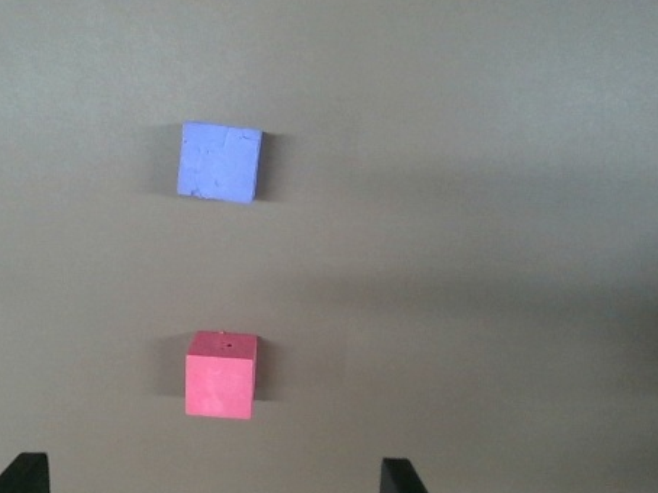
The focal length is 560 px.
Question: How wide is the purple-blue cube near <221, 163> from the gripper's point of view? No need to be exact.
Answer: Close to 65mm.

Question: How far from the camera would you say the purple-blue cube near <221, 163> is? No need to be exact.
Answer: Its depth is about 451mm.

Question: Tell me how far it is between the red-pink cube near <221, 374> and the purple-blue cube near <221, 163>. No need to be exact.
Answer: That's roughly 184mm.

